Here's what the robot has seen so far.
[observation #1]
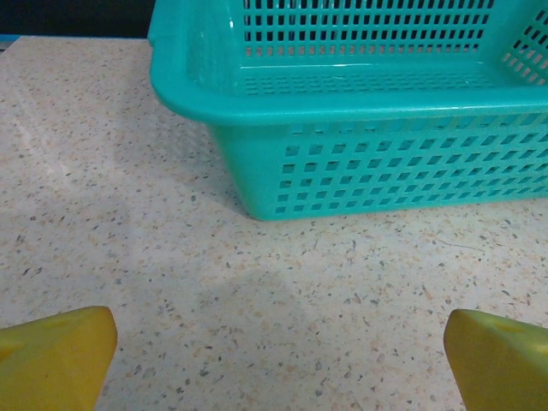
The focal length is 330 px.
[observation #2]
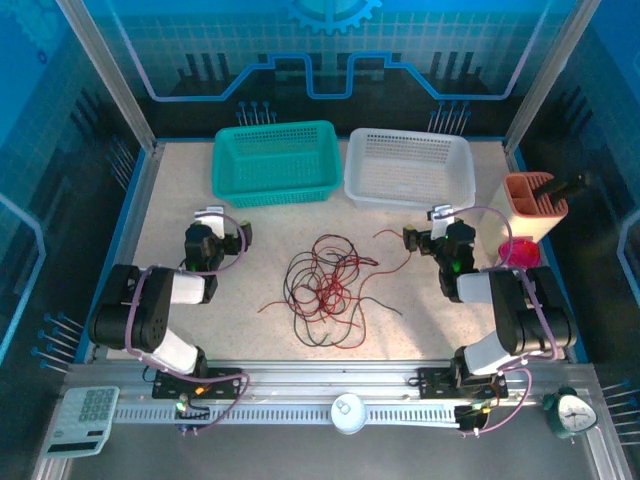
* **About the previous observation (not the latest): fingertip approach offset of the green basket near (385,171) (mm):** 92
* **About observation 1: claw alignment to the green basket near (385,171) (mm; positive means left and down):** [-54, -11]
